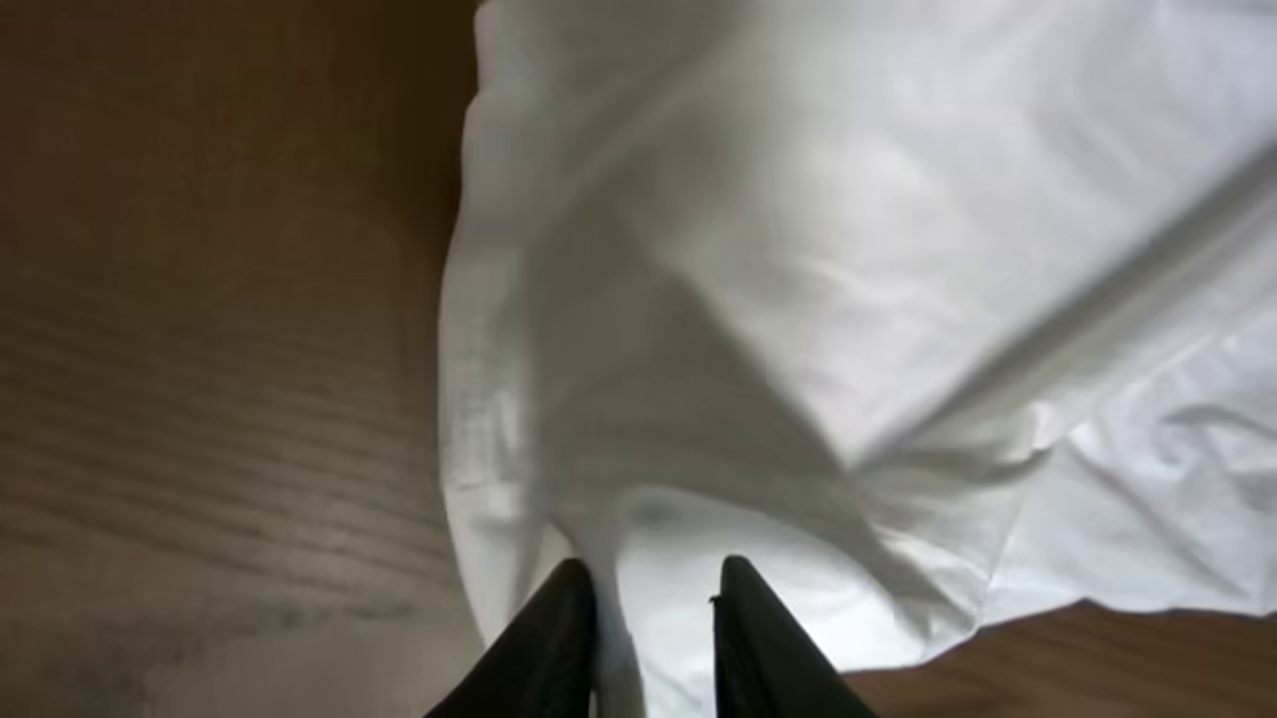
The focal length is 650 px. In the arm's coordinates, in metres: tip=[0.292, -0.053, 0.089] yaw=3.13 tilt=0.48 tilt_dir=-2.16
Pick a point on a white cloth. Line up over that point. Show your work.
White cloth: pixel (862, 278)
Spot straight below the gripper: (552, 458)
Gap right in the image ≈ 0.098 m
Gap up in the image ≈ 0.054 m
Image right, in the arm's axes = (cos(yaw), sin(yaw)) = (cos(3.13), sin(3.13)) = (-1.000, 0.012)
Image up, in the arm's axes = (-sin(yaw), cos(yaw)) = (-0.012, -1.000)
Move = gap right × image right + gap up × image up = 0.098 × (-1.000, 0.012) + 0.054 × (-0.012, -1.000) = (-0.099, -0.053) m
Target = tip + move = (0.292, -0.053) + (-0.099, -0.053) = (0.193, -0.106) m
Distance to move = √((-0.099)² + (-0.053)²) = 0.112 m
Lined up already (within 0.02 m)? 0.112 ≥ 0.02, so no
